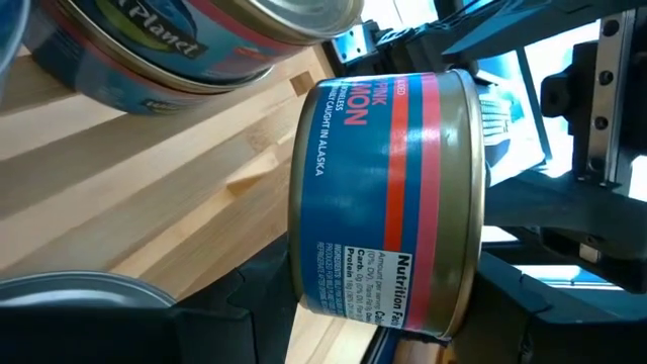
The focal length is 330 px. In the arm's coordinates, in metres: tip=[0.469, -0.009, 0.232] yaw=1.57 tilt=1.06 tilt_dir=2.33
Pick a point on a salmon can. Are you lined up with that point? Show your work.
Salmon can: pixel (387, 180)
Spot straight below the gripper: (238, 253)
Gap right in the image ≈ -0.032 m (as if seen from straight overhead; perspective puts the point's pixel right of the landing spot)
Gap up in the image ≈ 0.008 m
Image right, in the arm's axes = (cos(yaw), sin(yaw)) = (cos(1.57), sin(1.57)) = (0.001, 1.000)
Image up, in the arm's axes = (-sin(yaw), cos(yaw)) = (-1.000, 0.001)
Move = gap right × image right + gap up × image up = -0.032 × (0.001, 1.000) + 0.008 × (-1.000, 0.001) = (-0.008, -0.032) m
New position = tip + move = (0.469, -0.009) + (-0.008, -0.032) = (0.461, -0.041) m
Distance to move = √((-0.008)² + (-0.032)²) = 0.033 m
Lined up (within 0.02 m)? 0.033 ≥ 0.02, so no
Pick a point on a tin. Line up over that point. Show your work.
Tin: pixel (214, 40)
Spot straight below the gripper: (238, 253)
Gap right in the image ≈ -0.057 m
Gap up in the image ≈ 0.047 m
Image right, in the arm's axes = (cos(yaw), sin(yaw)) = (cos(1.57), sin(1.57)) = (0.001, 1.000)
Image up, in the arm's axes = (-sin(yaw), cos(yaw)) = (-1.000, 0.001)
Move = gap right × image right + gap up × image up = -0.057 × (0.001, 1.000) + 0.047 × (-1.000, 0.001) = (-0.047, -0.057) m
New position = tip + move = (0.469, -0.009) + (-0.047, -0.057) = (0.422, -0.066) m
Distance to move = √((-0.047)² + (-0.057)²) = 0.074 m
Lined up to begin with (within 0.02 m)? 0.074 ≥ 0.02, so no
